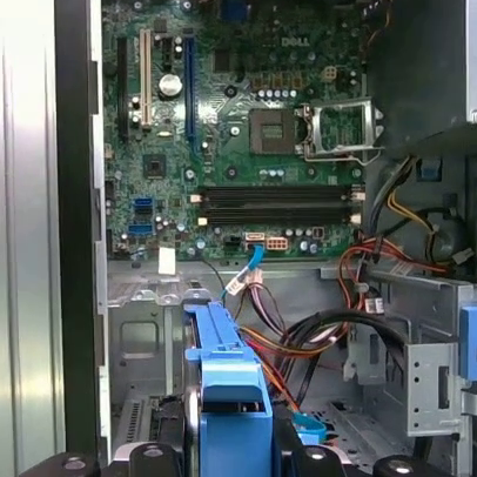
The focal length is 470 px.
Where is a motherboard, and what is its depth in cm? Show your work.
Position in the image: (236, 111)
Edges: (237, 1), (237, 257)
Size in the image = 257 - 1 = 256 px
True size: about 23.3 cm
Depth = focal length * true size / size in the image = 470 * 23.3 / 256 = 42.8 cm
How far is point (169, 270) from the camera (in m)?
0.377
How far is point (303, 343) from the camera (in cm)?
40.2
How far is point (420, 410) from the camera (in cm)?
30.0
